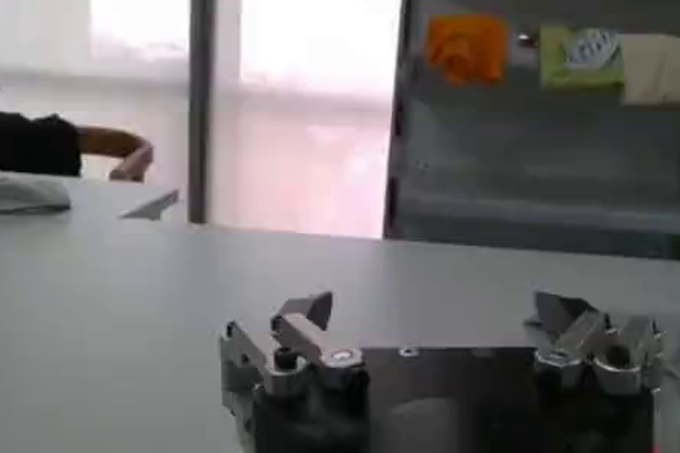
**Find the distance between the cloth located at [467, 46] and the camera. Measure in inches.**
Around 44.0 in

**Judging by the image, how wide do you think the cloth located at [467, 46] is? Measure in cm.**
Around 18.6 cm

